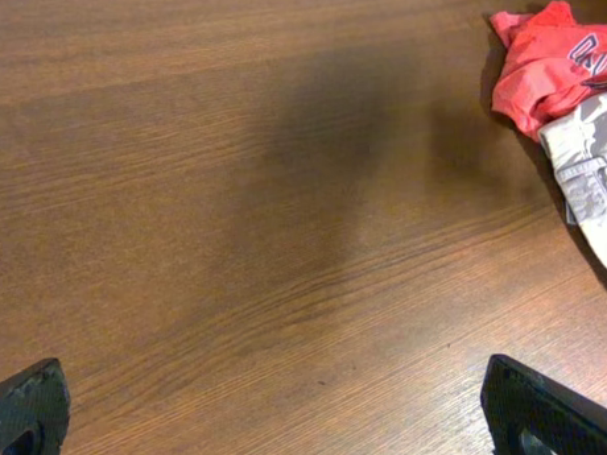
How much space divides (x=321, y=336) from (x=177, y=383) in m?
0.124

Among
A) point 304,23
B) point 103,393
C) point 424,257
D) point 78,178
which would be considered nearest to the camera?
point 103,393

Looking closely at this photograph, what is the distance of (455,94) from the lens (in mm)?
547

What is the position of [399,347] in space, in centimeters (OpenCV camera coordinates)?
(8.6, 10.8, 39.1)

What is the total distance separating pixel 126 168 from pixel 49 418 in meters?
0.312

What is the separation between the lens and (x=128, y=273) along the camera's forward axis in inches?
13.15

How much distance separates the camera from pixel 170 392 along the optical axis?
1.028 feet

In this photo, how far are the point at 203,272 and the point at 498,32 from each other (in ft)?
1.806

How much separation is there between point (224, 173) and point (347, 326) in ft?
0.584

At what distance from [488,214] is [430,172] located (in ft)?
0.264

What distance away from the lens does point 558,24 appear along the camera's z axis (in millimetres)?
642

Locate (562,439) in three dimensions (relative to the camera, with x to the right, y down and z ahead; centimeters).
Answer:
(4.3, 3.5, 7.2)

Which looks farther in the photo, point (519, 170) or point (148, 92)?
point (519, 170)

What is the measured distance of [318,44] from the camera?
1.640 feet

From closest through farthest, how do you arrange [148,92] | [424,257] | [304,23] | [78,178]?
1. [78,178]
2. [148,92]
3. [424,257]
4. [304,23]

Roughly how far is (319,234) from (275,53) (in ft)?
0.704

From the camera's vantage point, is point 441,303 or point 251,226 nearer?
point 251,226

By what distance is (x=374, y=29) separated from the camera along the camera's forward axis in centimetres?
54.2

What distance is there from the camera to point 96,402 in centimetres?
29.4

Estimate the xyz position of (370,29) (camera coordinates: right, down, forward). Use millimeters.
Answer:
(82, -247, 539)

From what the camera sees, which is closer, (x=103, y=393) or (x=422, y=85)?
(x=103, y=393)

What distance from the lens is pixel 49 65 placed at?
37.7cm

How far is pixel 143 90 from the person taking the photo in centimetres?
39.9
